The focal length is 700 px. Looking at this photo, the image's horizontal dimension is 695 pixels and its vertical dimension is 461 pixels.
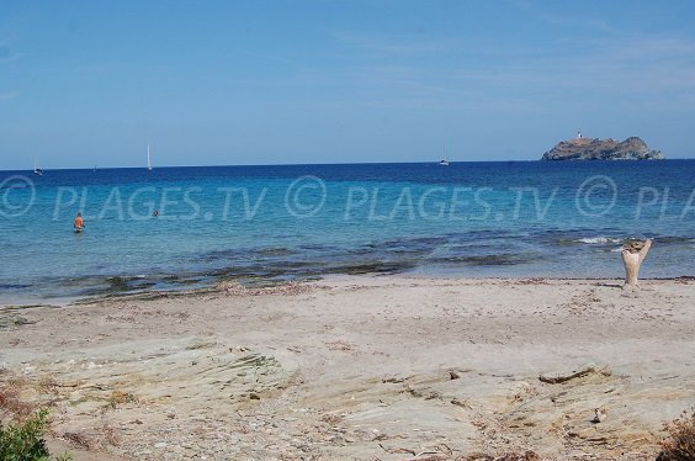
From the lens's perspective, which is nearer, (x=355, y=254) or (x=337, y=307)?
(x=337, y=307)

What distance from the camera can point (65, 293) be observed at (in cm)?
2301

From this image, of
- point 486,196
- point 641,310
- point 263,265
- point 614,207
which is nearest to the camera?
point 641,310

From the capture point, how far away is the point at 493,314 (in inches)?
685

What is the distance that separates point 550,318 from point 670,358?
4303 millimetres

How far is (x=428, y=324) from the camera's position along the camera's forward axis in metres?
16.2

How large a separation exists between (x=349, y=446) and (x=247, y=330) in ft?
24.0

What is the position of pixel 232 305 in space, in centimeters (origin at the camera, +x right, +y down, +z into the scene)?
(-323, 209, 1945)

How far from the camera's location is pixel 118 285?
24480 millimetres

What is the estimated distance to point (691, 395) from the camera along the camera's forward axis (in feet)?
31.2

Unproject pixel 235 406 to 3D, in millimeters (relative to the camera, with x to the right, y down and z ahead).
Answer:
(-1666, 2623, 10397)

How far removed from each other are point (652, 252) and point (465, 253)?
798cm

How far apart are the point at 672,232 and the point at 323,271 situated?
21.5 m

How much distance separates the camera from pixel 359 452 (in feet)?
28.2

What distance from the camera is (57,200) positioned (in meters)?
74.0

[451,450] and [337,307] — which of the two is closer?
[451,450]

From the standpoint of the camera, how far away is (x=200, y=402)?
408 inches

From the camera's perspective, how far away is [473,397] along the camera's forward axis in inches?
399

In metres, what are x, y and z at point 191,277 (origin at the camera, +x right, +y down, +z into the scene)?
(-5.78, 1.76, 25.75)

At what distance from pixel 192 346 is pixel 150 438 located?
294cm

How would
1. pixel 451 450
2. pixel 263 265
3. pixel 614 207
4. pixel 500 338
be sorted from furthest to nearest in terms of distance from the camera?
pixel 614 207, pixel 263 265, pixel 500 338, pixel 451 450

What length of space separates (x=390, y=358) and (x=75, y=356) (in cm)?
550
